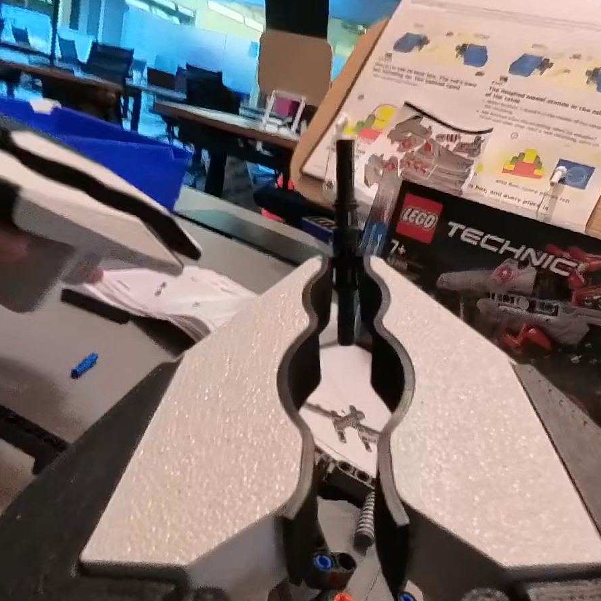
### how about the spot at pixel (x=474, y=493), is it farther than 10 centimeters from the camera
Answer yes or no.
no

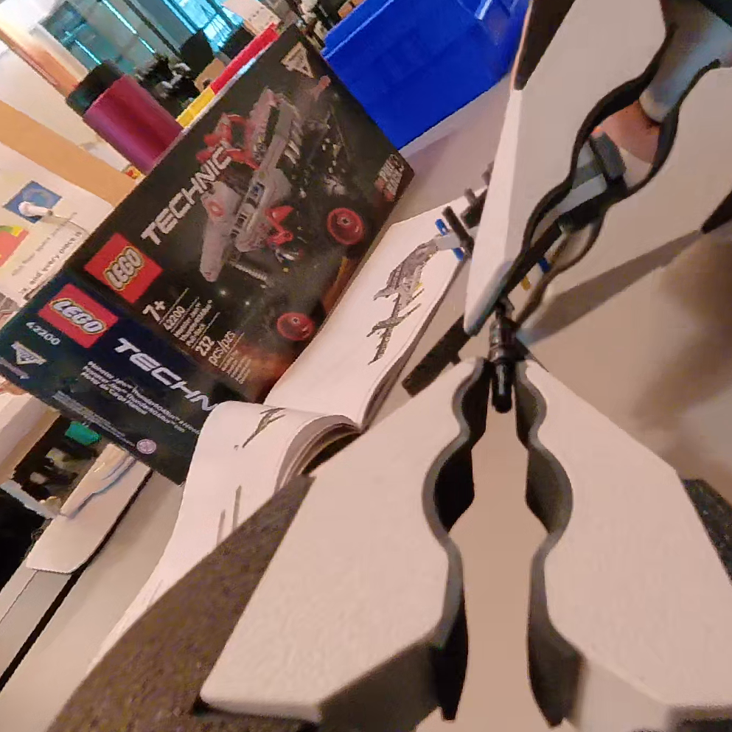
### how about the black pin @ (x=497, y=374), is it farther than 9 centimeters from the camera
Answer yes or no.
yes

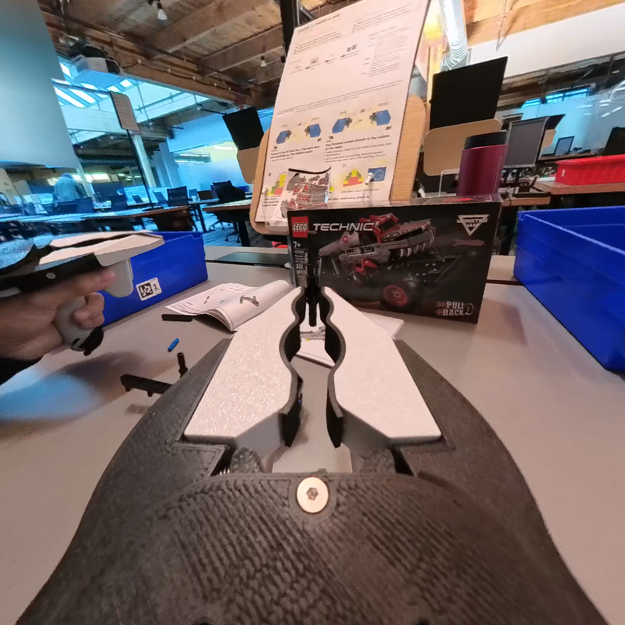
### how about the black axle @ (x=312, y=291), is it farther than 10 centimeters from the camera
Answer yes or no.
yes

